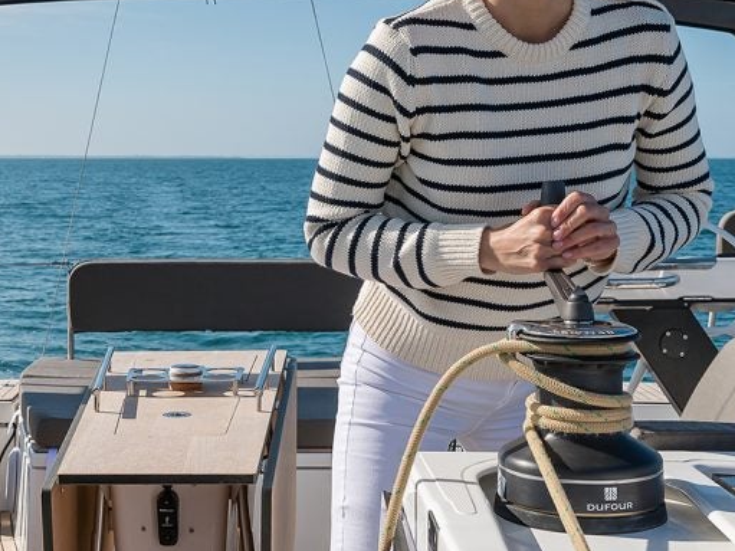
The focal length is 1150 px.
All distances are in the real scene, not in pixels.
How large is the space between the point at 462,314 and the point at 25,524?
6.39 feet

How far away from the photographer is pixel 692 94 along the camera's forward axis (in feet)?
4.79

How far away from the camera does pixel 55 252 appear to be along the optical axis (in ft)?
86.1

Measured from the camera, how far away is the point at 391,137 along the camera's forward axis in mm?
1317

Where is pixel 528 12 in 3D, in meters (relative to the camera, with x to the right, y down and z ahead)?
(0.19, -0.31, 1.35)

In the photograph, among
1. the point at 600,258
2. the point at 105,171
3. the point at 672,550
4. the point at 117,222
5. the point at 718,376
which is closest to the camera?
the point at 672,550

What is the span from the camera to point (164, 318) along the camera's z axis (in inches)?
157

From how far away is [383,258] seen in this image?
1283 millimetres

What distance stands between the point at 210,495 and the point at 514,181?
103 centimetres

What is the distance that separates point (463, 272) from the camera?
126cm

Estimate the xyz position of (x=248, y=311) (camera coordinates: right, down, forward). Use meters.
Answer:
(-0.42, 0.12, 4.02)

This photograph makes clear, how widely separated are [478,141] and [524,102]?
0.07 meters

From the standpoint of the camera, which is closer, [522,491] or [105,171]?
[522,491]

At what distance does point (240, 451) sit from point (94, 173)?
206 ft

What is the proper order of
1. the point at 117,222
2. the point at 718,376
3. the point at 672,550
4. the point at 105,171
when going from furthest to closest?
the point at 105,171
the point at 117,222
the point at 718,376
the point at 672,550

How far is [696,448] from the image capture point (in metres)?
1.24

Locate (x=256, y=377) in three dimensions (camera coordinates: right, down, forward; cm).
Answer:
(-24, 22, 249)

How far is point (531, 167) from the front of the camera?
135cm

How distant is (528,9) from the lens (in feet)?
4.41

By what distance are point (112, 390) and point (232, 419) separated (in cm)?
34

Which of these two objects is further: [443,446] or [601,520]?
[443,446]

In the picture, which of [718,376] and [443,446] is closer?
[443,446]

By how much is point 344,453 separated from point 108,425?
0.80 meters
